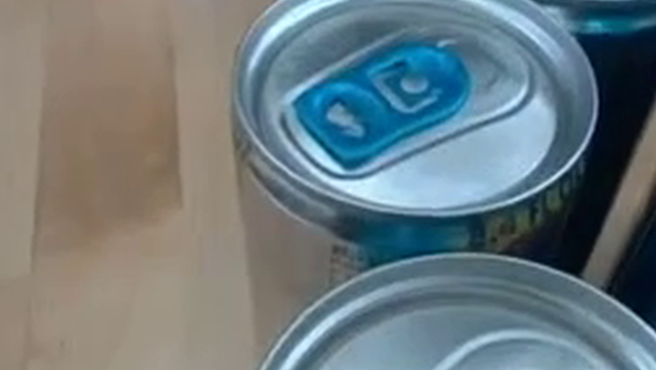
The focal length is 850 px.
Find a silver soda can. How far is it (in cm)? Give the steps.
Location: (415, 92)
Edge pixels: (240, 172), (589, 76)
Size in the image = sqrt((589 - 240)^2 + (172 - 76)^2) = 362 px
Physical size: about 5.4 cm
Distance from the camera = focal length * physical size / size in the image = 850 * 5.4 / 362 = 12.7 cm
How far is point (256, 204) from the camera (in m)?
0.12
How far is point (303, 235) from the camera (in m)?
0.12
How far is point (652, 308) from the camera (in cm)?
12.1
